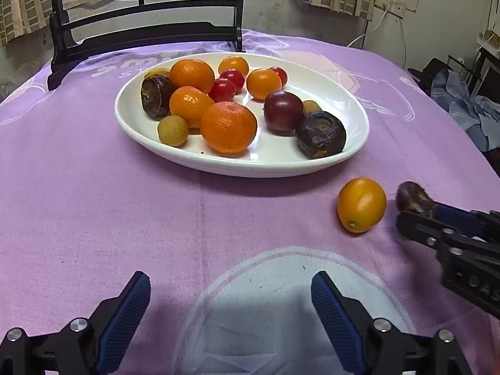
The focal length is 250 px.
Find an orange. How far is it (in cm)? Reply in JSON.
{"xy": [228, 125], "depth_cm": 17.2}
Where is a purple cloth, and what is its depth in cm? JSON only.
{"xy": [45, 214], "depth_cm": 15.8}
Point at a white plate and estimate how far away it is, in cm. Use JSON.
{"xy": [312, 86], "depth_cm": 27.7}
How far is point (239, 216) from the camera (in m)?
0.17
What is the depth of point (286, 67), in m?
0.29
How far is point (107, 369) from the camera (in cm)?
6.1
